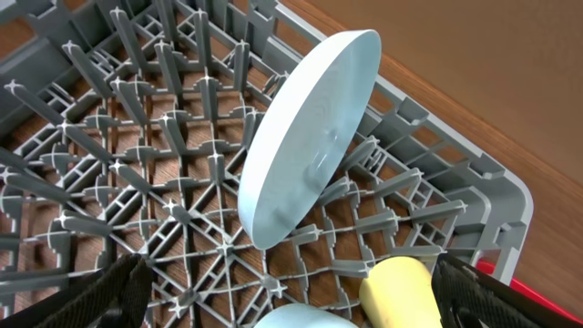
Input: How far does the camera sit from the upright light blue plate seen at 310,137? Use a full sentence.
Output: The upright light blue plate seen at 310,137 appears at a camera distance of 0.278 metres.
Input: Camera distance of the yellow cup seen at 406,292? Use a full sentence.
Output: The image puts the yellow cup seen at 406,292 at a depth of 0.247 metres.
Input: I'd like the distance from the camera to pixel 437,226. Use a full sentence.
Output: The image puts pixel 437,226 at a depth of 0.359 metres.
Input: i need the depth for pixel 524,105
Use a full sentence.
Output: Along the camera's viewing axis, pixel 524,105 is 0.385 metres out.
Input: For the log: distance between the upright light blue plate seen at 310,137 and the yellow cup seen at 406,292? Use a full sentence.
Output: A straight line from the upright light blue plate seen at 310,137 to the yellow cup seen at 406,292 would be 0.158 metres long.
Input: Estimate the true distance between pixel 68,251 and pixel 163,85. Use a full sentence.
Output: The distance from pixel 68,251 to pixel 163,85 is 0.201 metres.
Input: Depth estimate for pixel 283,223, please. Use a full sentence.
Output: The image puts pixel 283,223 at a depth of 0.278 metres.
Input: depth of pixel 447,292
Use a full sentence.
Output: The depth of pixel 447,292 is 0.086 metres.
